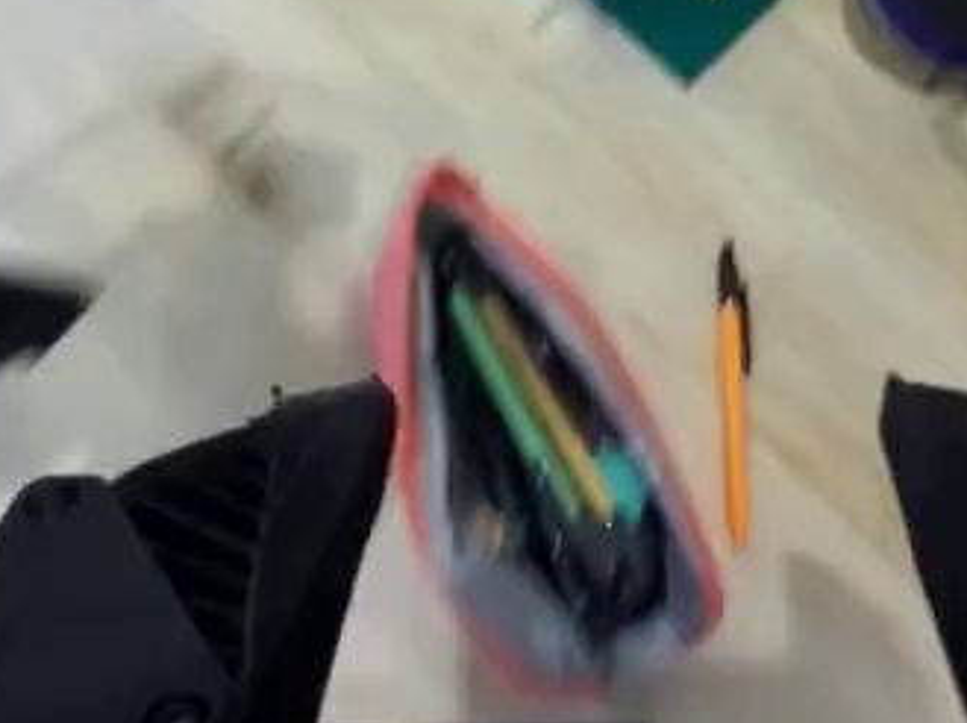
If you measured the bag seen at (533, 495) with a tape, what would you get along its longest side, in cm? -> 22 centimeters
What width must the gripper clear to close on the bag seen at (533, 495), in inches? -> 4 inches
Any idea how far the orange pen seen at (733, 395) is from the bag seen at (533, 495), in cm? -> 11 centimeters
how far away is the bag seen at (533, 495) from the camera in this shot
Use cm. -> 47 centimeters
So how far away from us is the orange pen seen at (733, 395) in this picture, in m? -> 0.52 meters
